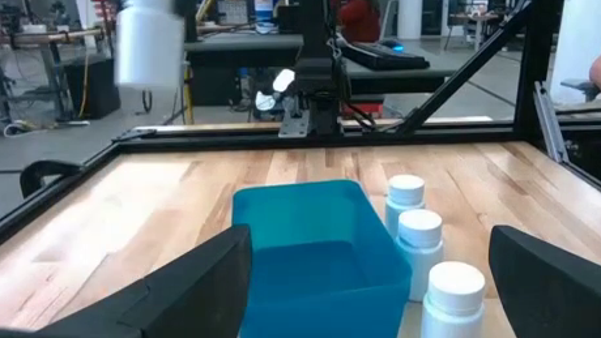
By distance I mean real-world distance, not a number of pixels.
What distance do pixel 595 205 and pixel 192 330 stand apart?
1.950 ft

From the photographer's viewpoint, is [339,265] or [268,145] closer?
[339,265]

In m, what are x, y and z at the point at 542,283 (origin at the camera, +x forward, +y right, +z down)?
(0.080, 0.048, 0.023)

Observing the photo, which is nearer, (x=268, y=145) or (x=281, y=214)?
(x=281, y=214)

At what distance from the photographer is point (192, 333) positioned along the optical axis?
74mm

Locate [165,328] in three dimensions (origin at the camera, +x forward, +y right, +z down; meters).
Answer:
(0.065, -0.020, 0.024)

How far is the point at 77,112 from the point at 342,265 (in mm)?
4039

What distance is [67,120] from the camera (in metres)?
3.823

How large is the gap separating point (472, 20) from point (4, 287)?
446.7cm

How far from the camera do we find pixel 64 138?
11.674 ft

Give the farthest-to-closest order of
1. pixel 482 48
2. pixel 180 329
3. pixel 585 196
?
pixel 482 48, pixel 585 196, pixel 180 329

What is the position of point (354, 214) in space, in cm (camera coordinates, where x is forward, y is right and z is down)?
(44.8, 5.8, 4.9)

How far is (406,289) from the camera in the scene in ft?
0.950

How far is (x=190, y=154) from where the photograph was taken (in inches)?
30.31

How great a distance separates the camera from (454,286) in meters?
0.264

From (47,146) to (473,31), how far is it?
12.987ft

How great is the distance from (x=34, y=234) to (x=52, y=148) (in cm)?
327.5

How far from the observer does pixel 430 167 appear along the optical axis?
66.0cm

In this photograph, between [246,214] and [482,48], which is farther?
[482,48]

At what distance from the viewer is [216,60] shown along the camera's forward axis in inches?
45.41

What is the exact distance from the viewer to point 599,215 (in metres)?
0.488

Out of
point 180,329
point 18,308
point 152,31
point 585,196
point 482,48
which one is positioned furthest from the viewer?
point 482,48

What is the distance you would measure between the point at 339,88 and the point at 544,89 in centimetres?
37.2
